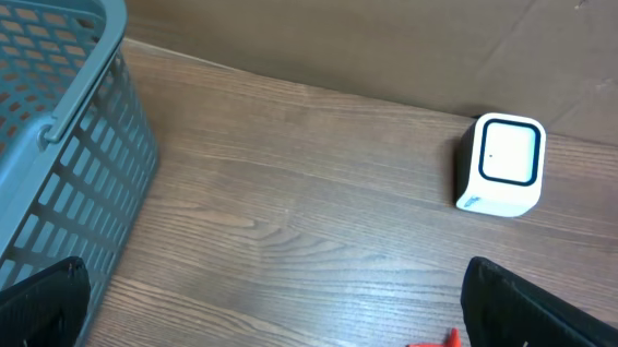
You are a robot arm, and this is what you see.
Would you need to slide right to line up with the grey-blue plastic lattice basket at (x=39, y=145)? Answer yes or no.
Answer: No
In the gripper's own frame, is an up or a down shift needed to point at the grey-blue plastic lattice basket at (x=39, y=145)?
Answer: Down
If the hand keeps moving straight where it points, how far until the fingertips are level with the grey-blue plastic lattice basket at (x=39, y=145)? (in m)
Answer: About 0.179m
